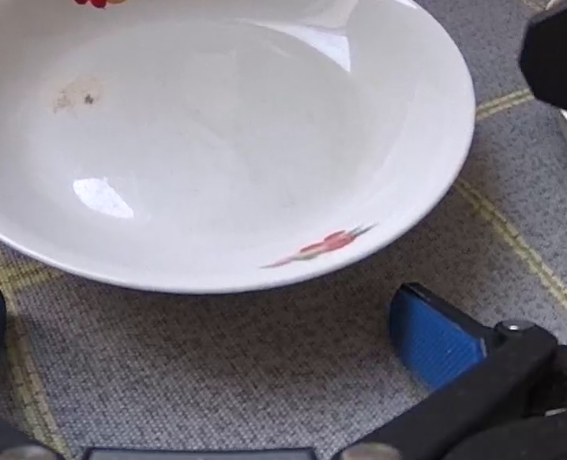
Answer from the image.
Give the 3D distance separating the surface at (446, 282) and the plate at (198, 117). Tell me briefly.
About 9.9 cm.
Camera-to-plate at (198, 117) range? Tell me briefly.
Around 19.8 cm.
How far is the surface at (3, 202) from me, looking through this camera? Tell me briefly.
Approximately 14.3 cm.
